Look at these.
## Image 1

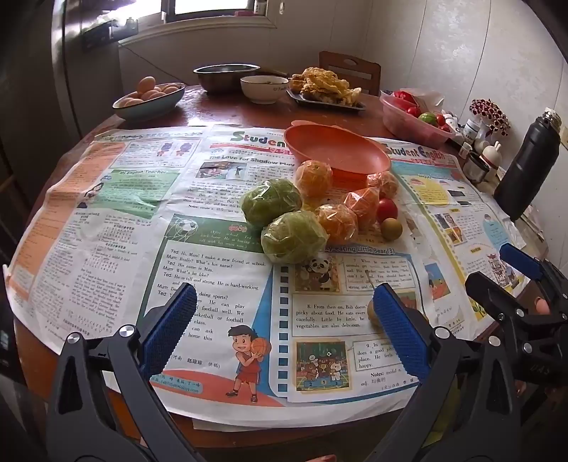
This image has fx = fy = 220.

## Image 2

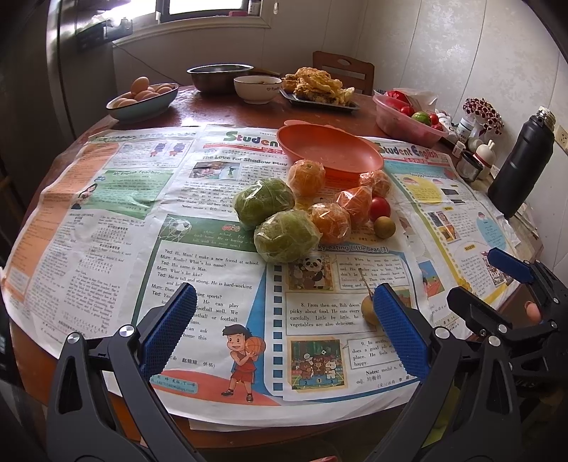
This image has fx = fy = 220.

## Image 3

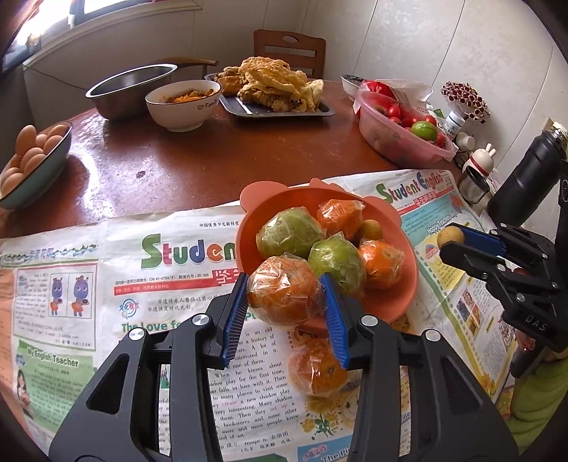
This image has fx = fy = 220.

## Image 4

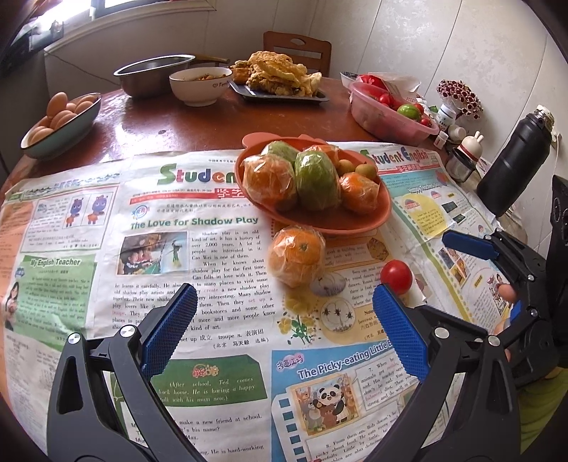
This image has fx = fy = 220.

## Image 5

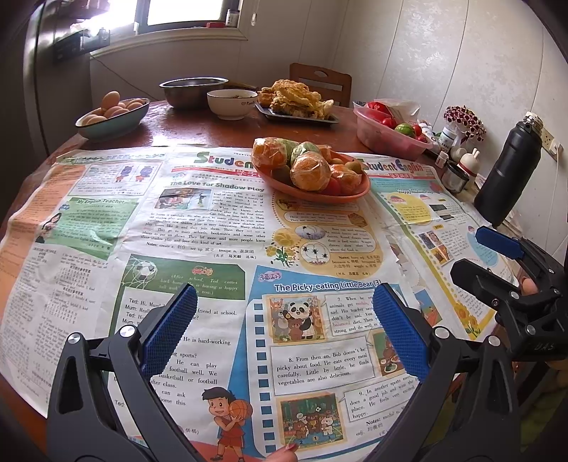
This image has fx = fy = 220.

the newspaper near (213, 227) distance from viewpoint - 20.0 cm
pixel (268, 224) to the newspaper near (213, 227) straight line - 5.5 cm
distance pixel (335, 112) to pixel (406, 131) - 32.4 cm
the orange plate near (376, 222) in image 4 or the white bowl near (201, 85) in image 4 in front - The orange plate
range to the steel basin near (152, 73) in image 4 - 27.6 cm
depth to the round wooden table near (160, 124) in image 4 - 27.0 cm
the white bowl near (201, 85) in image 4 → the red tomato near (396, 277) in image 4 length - 36.1 cm
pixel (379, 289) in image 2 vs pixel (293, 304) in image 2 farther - Pixel (293, 304) in image 2
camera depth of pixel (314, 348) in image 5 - 13.8 cm
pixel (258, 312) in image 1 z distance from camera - 15.3 cm
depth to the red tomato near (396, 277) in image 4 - 15.6 cm
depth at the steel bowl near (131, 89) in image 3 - 22.8 cm
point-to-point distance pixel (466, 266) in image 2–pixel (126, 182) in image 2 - 45.8 cm
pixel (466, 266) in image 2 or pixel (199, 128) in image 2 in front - Pixel (466, 266) in image 2
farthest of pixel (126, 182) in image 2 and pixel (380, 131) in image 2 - Pixel (380, 131) in image 2
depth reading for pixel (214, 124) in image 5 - 40.2 cm
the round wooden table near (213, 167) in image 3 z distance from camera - 23.9 cm
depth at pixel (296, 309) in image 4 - 14.7 cm
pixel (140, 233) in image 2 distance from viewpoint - 18.1 cm
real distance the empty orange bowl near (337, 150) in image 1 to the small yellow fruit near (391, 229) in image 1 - 17.5 cm
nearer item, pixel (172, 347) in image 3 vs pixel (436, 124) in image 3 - Pixel (172, 347) in image 3
